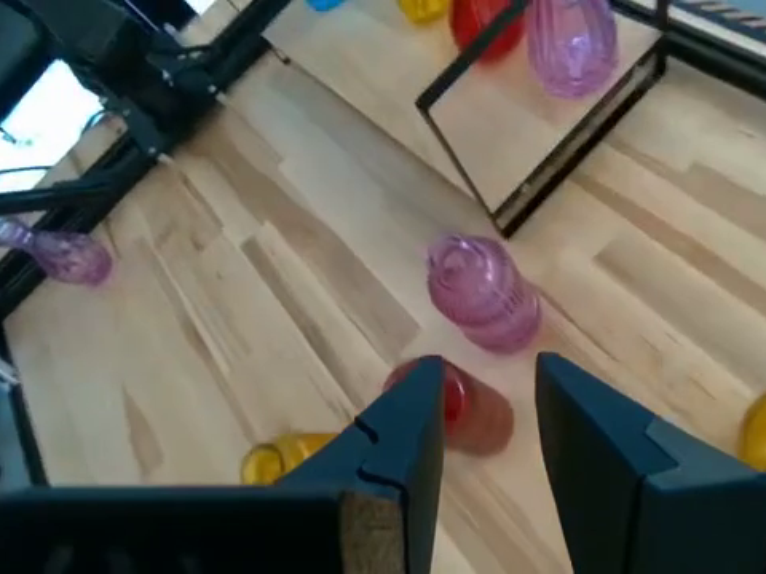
Tell me the gap between the fingertips and the pink vase @ (482, 294).

22.3 cm

Can you tell me the distance from the gripper's fingers to the red vase @ (463, 397)?

19.6 cm

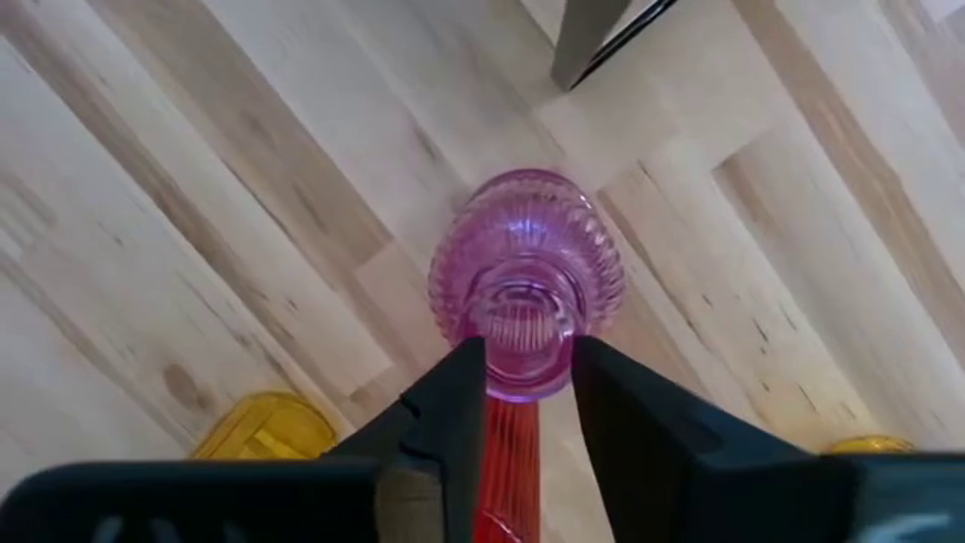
Tell me the gap between the fingertips and the ribbed pink vase @ (526, 284).

2.2 cm

